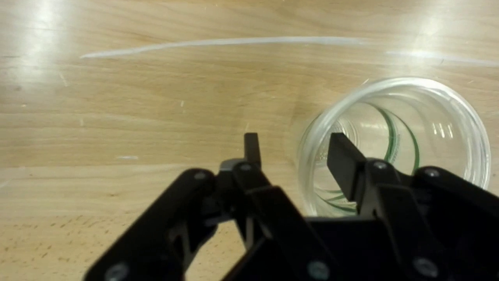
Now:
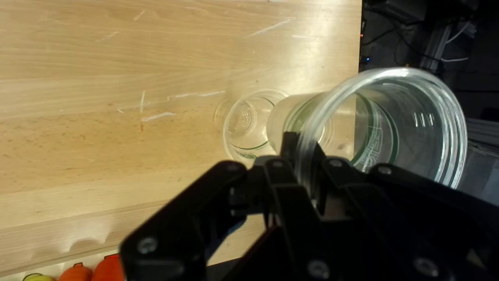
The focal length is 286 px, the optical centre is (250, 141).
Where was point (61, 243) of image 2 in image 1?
out of view
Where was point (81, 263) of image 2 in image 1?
out of view
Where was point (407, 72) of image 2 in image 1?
moved
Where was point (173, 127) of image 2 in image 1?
hidden
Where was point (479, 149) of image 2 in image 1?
out of view
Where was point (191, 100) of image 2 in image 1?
hidden
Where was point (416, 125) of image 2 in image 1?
moved
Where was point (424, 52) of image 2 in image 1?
out of view
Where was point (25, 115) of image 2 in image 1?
hidden
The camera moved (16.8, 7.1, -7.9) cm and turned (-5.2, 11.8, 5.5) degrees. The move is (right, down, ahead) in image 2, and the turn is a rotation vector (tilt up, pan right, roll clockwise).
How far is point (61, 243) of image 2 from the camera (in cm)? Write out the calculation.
Same point in image 1: out of view, so can't triangulate
Depth ≈ 36.6 cm
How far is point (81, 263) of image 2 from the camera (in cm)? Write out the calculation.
Same point in image 1: out of view, so can't triangulate
Depth ≈ 36.8 cm
